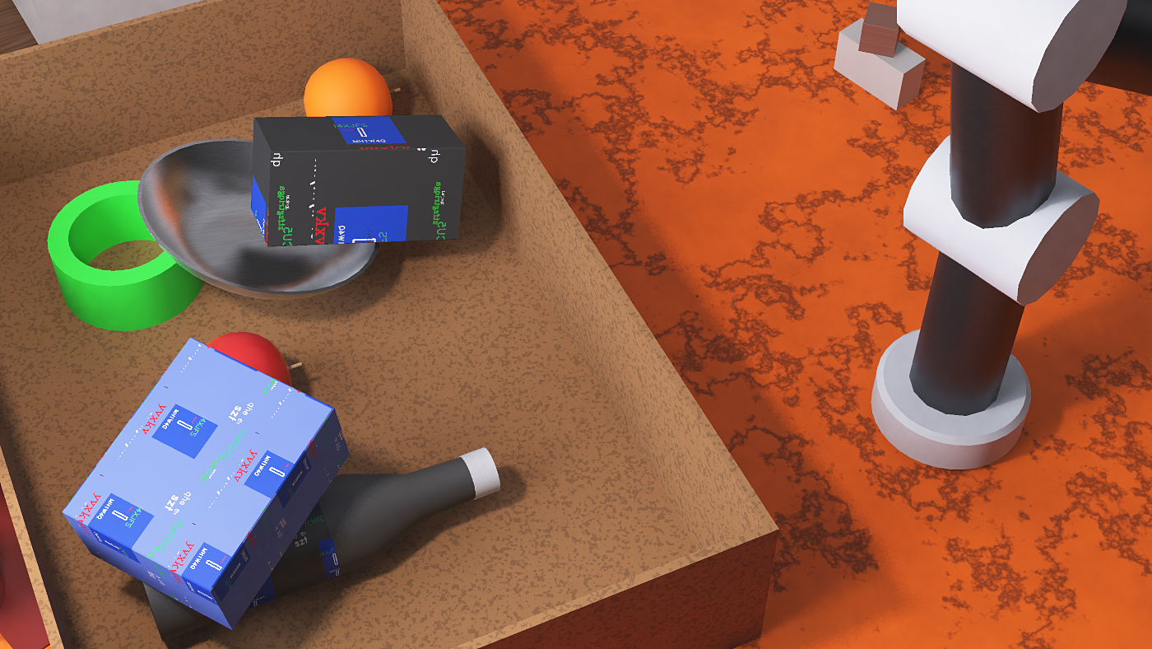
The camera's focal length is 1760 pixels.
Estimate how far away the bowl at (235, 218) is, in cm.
129.9
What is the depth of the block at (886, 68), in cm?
141.5
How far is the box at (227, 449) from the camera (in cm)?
103.7
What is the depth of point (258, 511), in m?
1.005
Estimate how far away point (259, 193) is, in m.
1.230
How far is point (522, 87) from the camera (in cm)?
144.3
